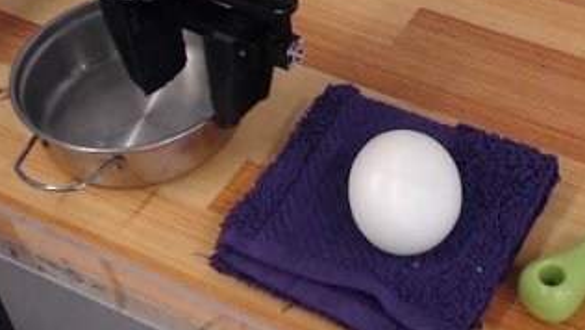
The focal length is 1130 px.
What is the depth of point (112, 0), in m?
0.435
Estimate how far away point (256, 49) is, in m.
0.419
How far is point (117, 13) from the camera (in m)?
0.438
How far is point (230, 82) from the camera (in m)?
0.424
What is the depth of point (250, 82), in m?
0.447
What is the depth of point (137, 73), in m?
0.459
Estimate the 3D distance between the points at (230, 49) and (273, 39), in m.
0.016
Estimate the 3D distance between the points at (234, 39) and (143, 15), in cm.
5.5
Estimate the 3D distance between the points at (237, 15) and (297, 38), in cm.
2.3
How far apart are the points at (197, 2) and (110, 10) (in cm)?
3.6
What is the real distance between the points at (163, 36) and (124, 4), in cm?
3.1
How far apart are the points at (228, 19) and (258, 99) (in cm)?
5.0
